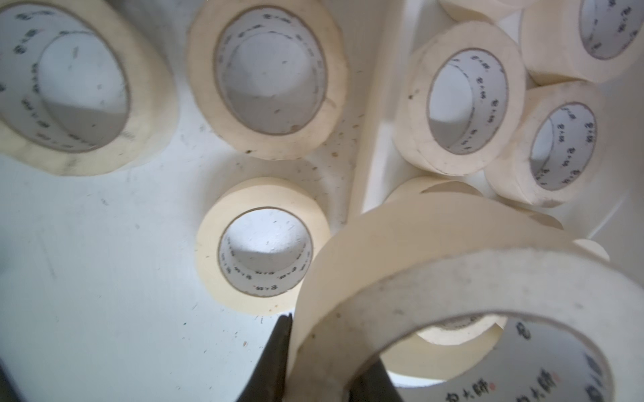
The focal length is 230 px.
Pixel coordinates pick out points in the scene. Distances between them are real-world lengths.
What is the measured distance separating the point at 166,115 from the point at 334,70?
0.430 ft

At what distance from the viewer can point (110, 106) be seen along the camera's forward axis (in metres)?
0.178

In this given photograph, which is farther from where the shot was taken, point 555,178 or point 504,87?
point 555,178

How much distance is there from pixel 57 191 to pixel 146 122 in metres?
0.110

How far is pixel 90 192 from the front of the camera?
0.619 ft

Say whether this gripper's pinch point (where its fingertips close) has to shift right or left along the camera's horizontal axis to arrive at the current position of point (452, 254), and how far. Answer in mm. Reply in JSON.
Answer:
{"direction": "right", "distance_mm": 29}

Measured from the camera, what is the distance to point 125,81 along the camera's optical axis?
14.7cm

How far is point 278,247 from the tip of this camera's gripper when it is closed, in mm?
145

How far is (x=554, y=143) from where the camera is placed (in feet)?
0.861

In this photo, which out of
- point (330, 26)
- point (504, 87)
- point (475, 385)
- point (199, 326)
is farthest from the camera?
point (199, 326)

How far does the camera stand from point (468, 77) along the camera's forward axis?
0.732 feet

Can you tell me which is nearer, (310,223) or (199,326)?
(310,223)

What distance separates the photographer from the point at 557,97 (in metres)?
0.209

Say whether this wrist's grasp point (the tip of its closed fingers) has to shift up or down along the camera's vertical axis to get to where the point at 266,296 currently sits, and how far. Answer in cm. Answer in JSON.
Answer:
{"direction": "down", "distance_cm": 3.2}

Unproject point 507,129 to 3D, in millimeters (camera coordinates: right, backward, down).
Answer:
(171, -205, -61)

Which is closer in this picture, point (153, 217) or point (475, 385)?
point (475, 385)

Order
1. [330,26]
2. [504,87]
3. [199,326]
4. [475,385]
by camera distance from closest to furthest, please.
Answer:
1. [475,385]
2. [330,26]
3. [504,87]
4. [199,326]

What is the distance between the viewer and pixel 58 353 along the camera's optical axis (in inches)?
8.45

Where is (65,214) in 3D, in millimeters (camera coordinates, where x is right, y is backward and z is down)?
(-216, -189, 12)

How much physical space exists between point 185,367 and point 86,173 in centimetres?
20.8

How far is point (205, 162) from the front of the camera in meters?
0.200

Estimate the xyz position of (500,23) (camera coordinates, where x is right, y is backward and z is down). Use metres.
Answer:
(0.175, -0.217, -0.160)

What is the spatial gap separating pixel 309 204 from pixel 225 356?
0.643ft

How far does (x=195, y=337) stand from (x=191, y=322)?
0.73 inches

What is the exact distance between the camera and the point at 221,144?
200 millimetres

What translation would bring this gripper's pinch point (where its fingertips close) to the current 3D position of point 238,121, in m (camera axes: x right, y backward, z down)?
(-0.061, -0.070, -0.105)

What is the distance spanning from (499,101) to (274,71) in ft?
0.673
